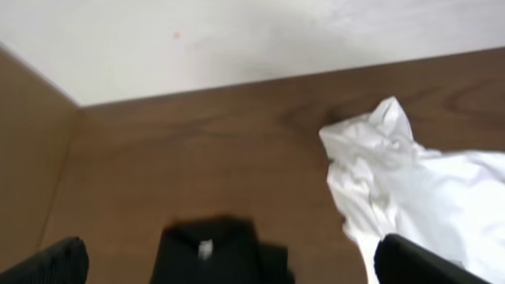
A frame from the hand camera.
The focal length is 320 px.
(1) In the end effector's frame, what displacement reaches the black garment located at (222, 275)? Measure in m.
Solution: left 0.015; down 0.332; forward 0.276
